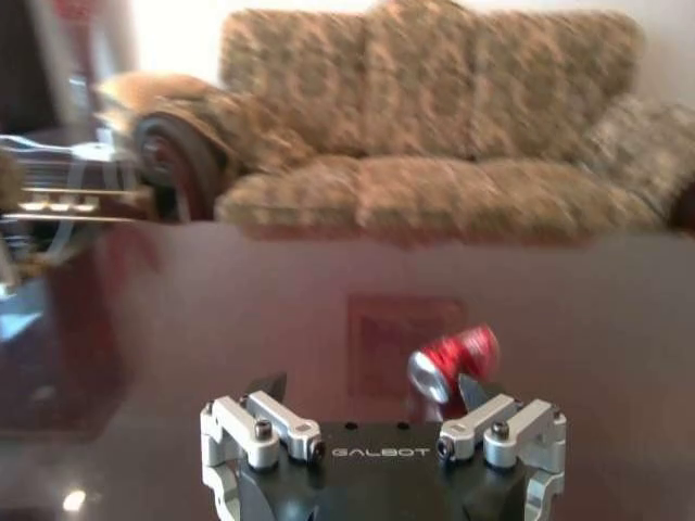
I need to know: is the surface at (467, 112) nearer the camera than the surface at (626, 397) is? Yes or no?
no
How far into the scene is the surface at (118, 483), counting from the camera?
approximately 0.37 metres
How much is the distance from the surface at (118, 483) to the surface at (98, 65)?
approximately 2.26 metres
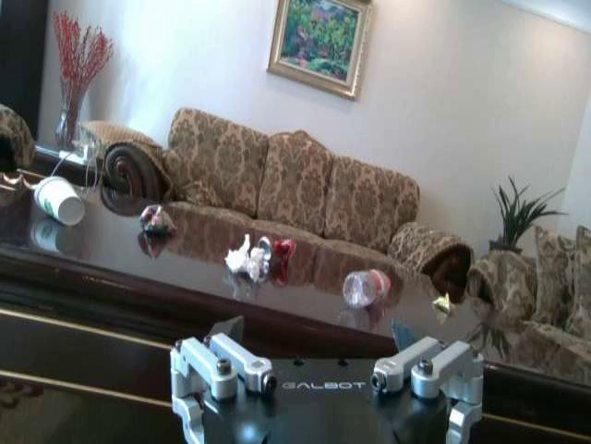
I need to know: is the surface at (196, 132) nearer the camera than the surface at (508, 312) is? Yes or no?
no
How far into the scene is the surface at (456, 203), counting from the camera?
approximately 2.82 metres
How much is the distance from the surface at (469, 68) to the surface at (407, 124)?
approximately 0.69 metres
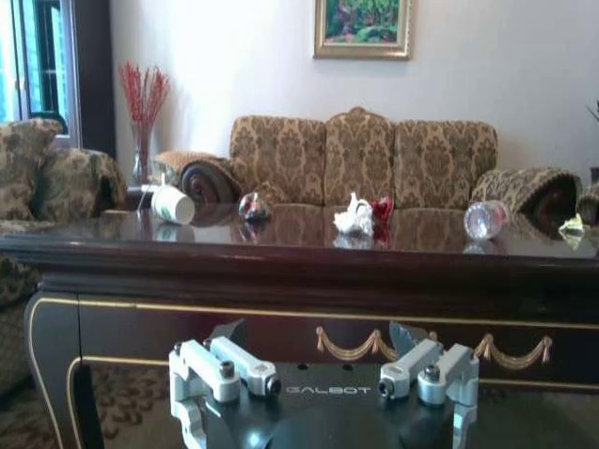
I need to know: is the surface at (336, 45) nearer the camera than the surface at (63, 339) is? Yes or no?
no
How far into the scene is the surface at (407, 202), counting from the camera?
approximately 2.14 metres
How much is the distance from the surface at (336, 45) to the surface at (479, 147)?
approximately 1.28 metres
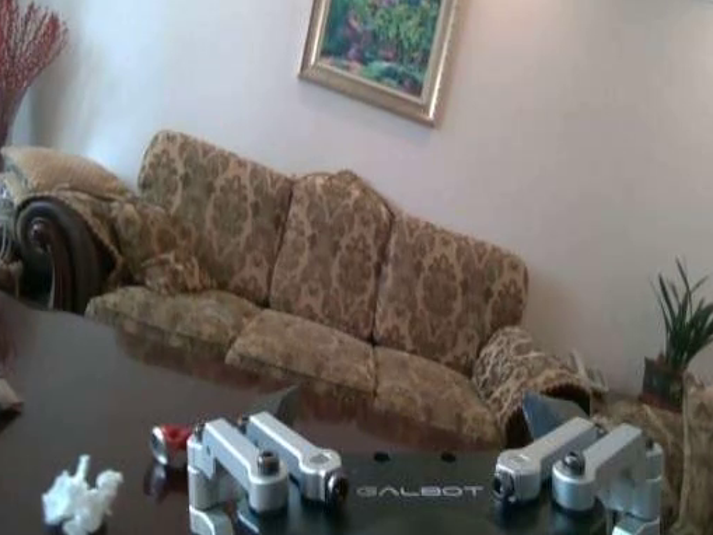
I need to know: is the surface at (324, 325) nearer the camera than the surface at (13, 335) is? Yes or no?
no
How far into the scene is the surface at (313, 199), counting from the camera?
approximately 2.36 metres
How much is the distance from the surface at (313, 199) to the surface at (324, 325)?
approximately 0.49 metres
